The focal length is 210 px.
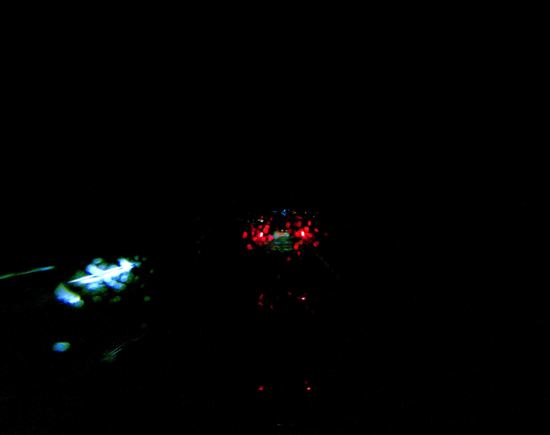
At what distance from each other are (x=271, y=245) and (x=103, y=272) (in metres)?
4.60

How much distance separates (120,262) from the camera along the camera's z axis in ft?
13.6

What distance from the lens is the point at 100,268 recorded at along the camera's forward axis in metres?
4.05

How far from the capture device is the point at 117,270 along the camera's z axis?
13.3 feet

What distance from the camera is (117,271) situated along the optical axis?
4.00 m

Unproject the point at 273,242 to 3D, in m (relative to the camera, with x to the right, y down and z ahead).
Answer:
(-0.18, 0.91, 7.36)

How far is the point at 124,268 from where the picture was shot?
415cm

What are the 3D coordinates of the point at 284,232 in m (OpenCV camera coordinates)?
(0.19, 0.56, 7.40)

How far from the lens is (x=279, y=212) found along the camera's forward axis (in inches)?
299

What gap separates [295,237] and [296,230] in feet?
0.78

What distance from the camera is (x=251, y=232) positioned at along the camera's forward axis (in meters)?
7.45

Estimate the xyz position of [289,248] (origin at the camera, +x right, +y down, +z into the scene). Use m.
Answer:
(0.38, 1.13, 7.34)

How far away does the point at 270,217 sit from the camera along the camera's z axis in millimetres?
7375

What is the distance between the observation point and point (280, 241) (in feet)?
24.2
